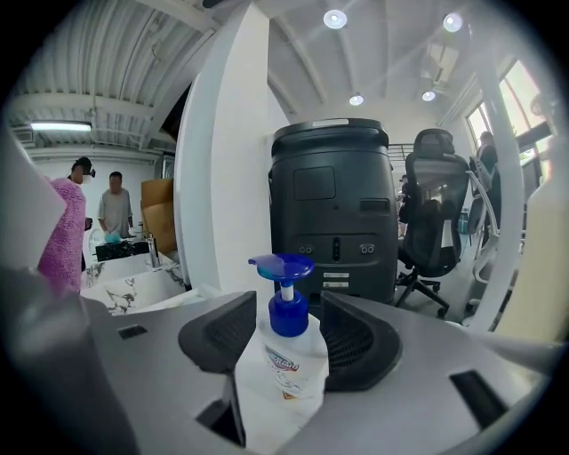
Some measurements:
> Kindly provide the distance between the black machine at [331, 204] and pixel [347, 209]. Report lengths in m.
0.060 meters
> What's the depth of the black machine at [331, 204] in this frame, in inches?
18.3 inches
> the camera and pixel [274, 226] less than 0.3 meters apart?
no
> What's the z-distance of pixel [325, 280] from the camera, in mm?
489 millimeters
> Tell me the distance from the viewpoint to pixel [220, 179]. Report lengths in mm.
306 millimeters
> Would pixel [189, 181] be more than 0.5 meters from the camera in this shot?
no
